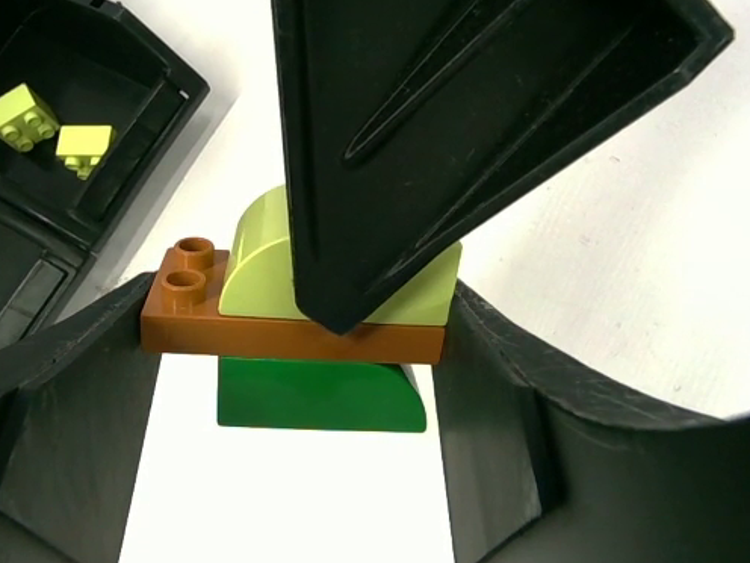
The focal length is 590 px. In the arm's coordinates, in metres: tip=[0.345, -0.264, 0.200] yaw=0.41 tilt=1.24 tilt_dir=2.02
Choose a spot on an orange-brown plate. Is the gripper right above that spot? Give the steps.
Orange-brown plate: pixel (182, 304)
Going straight down, the gripper lands at: (291, 289)
Offset right in the image ≈ -0.017 m
Offset up in the image ≈ -0.010 m
Image right, in the arm's axes = (cos(yaw), sin(yaw)) = (cos(0.41), sin(0.41)) = (0.917, 0.399)
Image up, in the arm's axes = (-sin(yaw), cos(yaw)) = (-0.399, 0.917)
Move = offset right × image right + offset up × image up = -0.017 × (0.917, 0.399) + (-0.010) × (-0.399, 0.917) = (-0.012, -0.016) m
New position = tip + move = (0.345, -0.264) + (-0.012, -0.016) = (0.333, -0.280) m
Distance to move = √((-0.012)² + (-0.016)²) = 0.02000 m
Lined up (within 0.02 m)? 0.02000 ≥ 0.02, so no
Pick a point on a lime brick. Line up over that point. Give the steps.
Lime brick: pixel (251, 261)
Going straight down, the gripper lands at: (291, 289)
Offset right in the image ≈ -0.002 m
Offset up in the image ≈ -0.004 m
Image right, in the arm's axes = (cos(yaw), sin(yaw)) = (cos(0.41), sin(0.41)) = (0.917, 0.399)
Image up, in the arm's axes = (-sin(yaw), cos(yaw)) = (-0.399, 0.917)
Move = offset right × image right + offset up × image up = -0.002 × (0.917, 0.399) + (-0.004) × (-0.399, 0.917) = (0.000, -0.004) m
New position = tip + move = (0.345, -0.264) + (0.000, -0.004) = (0.345, -0.268) m
Distance to move = √(0.000² + (-0.004)²) = 0.004 m
Lined up before moving (within 0.02 m)? 0.004 < 0.02, so yes
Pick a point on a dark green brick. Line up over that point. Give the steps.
Dark green brick: pixel (321, 395)
Going straight down, the gripper lands at: (291, 289)
Offset right in the image ≈ 0.009 m
Offset up in the image ≈ -0.027 m
Image right, in the arm's axes = (cos(yaw), sin(yaw)) = (cos(0.41), sin(0.41)) = (0.917, 0.399)
Image up, in the arm's axes = (-sin(yaw), cos(yaw)) = (-0.399, 0.917)
Move = offset right × image right + offset up × image up = 0.009 × (0.917, 0.399) + (-0.027) × (-0.399, 0.917) = (0.019, -0.021) m
New position = tip + move = (0.345, -0.264) + (0.019, -0.021) = (0.364, -0.285) m
Distance to move = √(0.019² + (-0.021)²) = 0.028 m
Lined up before moving (within 0.02 m)? 0.028 ≥ 0.02, so no
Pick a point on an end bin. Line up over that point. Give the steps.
End bin: pixel (161, 77)
Going straight down, the gripper lands at: (291, 289)
Offset right in the image ≈ -0.099 m
Offset up in the image ≈ 0.160 m
Image right, in the arm's axes = (cos(yaw), sin(yaw)) = (cos(0.41), sin(0.41)) = (0.917, 0.399)
Image up, in the arm's axes = (-sin(yaw), cos(yaw)) = (-0.399, 0.917)
Move = offset right × image right + offset up × image up = -0.099 × (0.917, 0.399) + 0.160 × (-0.399, 0.917) = (-0.155, 0.107) m
New position = tip + move = (0.345, -0.264) + (-0.155, 0.107) = (0.190, -0.157) m
Distance to move = √((-0.155)² + 0.107²) = 0.188 m
Lined up before moving (within 0.02 m)? 0.188 ≥ 0.02, so no
